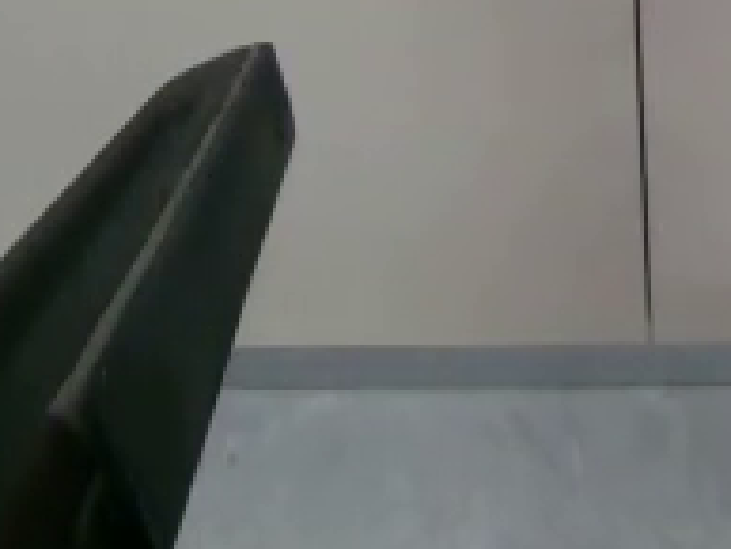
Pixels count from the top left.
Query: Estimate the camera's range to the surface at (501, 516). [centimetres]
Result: 85.0 cm
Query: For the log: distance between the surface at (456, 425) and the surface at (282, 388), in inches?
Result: 5.3 in
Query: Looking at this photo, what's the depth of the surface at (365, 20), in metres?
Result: 0.647 m
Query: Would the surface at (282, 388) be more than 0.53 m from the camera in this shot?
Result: yes
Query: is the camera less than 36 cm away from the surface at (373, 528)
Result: no
